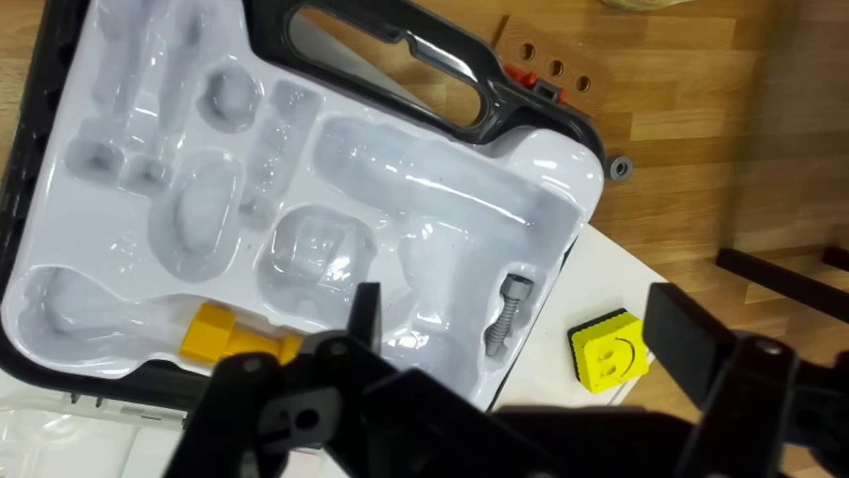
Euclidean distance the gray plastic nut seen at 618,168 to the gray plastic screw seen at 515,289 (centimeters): 25.2
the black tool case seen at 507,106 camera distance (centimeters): 26.8
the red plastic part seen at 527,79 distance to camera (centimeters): 26.7
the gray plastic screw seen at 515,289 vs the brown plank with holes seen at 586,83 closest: gray plastic screw
